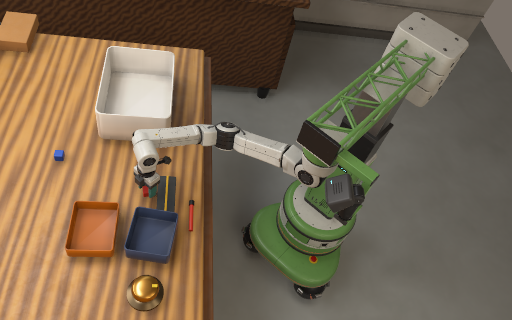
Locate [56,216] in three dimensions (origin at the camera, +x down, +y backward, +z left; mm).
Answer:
(209, -1677, 736)

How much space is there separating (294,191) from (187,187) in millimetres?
730

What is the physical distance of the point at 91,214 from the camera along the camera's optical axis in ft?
5.578

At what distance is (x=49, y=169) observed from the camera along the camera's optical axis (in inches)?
70.52

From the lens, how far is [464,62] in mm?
4291

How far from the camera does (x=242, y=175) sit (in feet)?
9.924

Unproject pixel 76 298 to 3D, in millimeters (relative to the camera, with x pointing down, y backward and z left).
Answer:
(461, -1513, 598)

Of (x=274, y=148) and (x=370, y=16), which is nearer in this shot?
(x=274, y=148)

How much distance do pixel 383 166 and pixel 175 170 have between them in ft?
6.199

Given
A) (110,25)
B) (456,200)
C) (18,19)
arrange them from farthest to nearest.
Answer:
(456,200) > (110,25) > (18,19)

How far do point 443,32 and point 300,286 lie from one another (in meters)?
1.457

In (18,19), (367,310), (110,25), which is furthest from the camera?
(110,25)

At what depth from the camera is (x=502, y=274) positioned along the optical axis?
2919 millimetres

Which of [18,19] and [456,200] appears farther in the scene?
[456,200]

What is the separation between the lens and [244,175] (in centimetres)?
302.8

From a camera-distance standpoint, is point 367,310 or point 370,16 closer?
point 367,310

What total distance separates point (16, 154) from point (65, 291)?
628mm

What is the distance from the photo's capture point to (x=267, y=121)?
3.366 meters

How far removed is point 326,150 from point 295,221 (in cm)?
94.5

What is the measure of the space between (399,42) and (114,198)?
1.285 m

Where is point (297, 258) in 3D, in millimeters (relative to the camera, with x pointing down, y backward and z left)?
(528, -2434, -222)

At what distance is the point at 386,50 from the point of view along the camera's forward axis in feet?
6.181

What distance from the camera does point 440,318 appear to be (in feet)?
8.713
